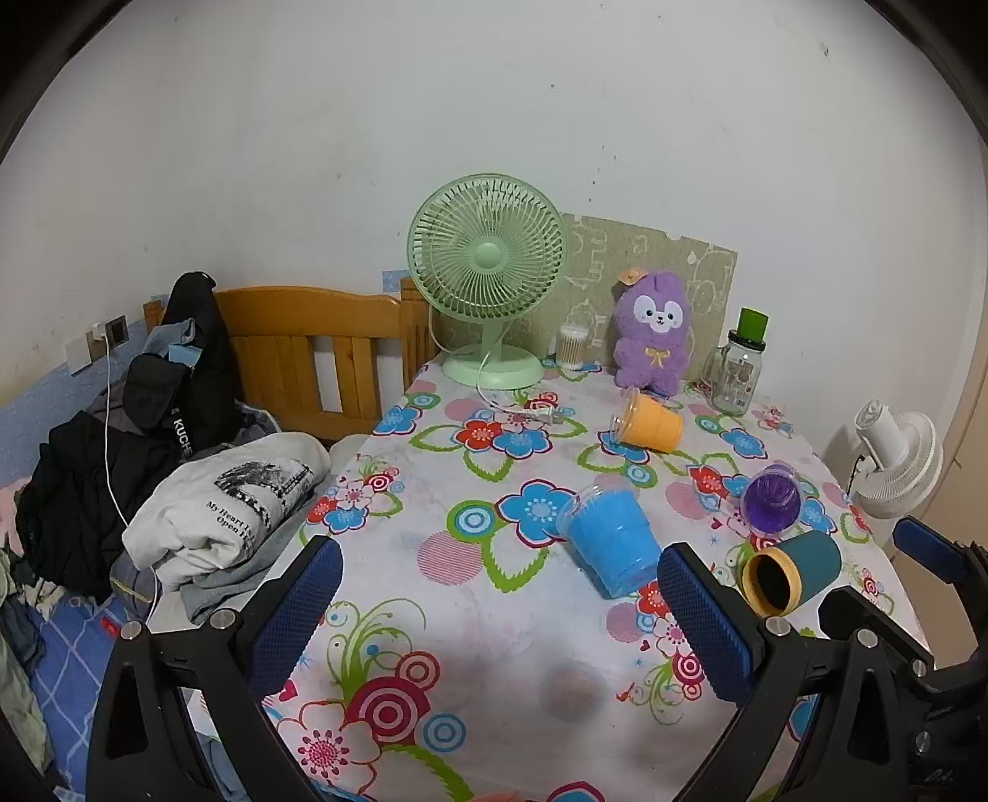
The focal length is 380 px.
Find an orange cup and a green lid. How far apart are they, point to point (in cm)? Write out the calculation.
Orange cup: at (649, 423), depth ≈ 44.0 cm
Green lid: at (753, 326), depth ≈ 51.2 cm
Difference across the image ≈ 29.2 cm
Depth difference = 51.2 − 44.0 = 7.2 cm
Total distance = √(difference across the image² + depth difference²) = √(29.2² + 7.2²) = 30.1 cm
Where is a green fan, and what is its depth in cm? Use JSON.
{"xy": [488, 272], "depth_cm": 46.8}
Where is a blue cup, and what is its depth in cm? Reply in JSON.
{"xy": [609, 543], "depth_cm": 27.2}
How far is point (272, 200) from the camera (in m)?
0.616
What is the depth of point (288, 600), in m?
0.074
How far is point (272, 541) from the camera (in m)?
0.438
